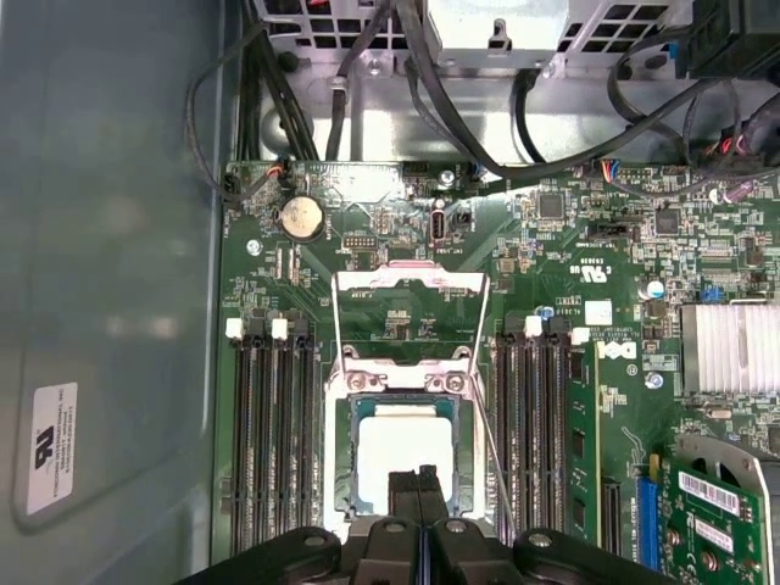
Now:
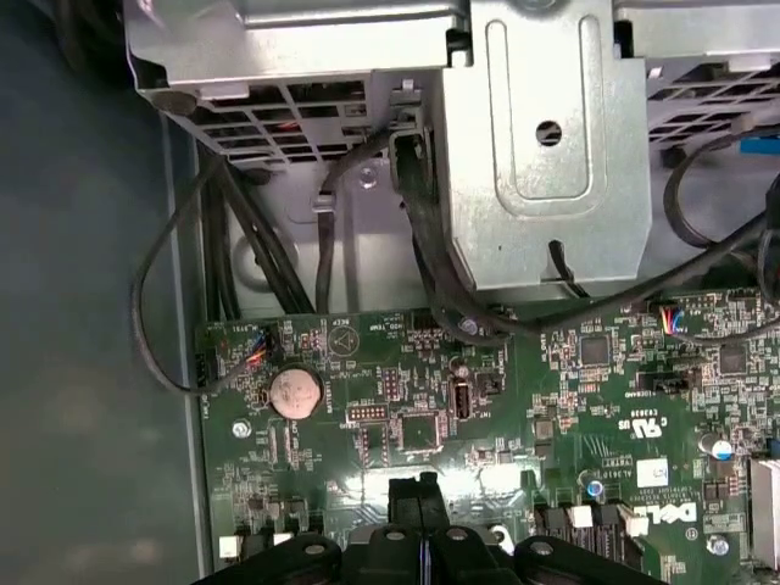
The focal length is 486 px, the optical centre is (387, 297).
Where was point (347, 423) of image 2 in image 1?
[342, 249]
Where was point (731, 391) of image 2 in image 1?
[666, 249]
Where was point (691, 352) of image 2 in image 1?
[632, 214]
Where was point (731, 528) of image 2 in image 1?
[666, 367]
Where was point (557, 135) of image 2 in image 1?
out of view
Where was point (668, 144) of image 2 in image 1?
[615, 57]
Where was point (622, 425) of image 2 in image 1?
[573, 270]
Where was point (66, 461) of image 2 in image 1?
[135, 152]
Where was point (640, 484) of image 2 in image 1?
[588, 322]
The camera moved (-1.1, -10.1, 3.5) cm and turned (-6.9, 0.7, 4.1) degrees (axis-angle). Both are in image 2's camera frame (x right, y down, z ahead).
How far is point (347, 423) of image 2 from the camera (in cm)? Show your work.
Same point in image 1: (342, 249)
Lens distortion: small
Without the rotation = (342, 249) rotated by (6.9, -0.7, -4.1) degrees = (330, 193)
Disparity in y = 193 − 423 = -230 px
Pixels from centre = 193 − 297 = -104 px
Depth = (focal length × move down − pixels from centre × move ahead) ÷ disparity = (486 × (-10.1) − (-104) × 3.5) ÷ (-230) = (-4908.6 − (-364)) ÷ (-230) = -4544.6 ÷ (-230) = 19.8 cm
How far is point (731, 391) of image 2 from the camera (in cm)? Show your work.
Same point in image 1: (666, 249)
Lens distortion: small
Without the rotation = (666, 249) rotated by (6.9, -0.7, -4.1) degrees = (658, 169)
Disparity in y = 169 − 391 = -222 px
Pixels from centre = 169 − 297 = -128 px
Depth = (focal length × move down − pixels from centre × move ahead) ÷ disparity = (486 × (-10.1) − (-128) × 3.5) ÷ (-222) = (-4908.6 − (-448)) ÷ (-222) = -4460.6 ÷ (-222) = 20.1 cm
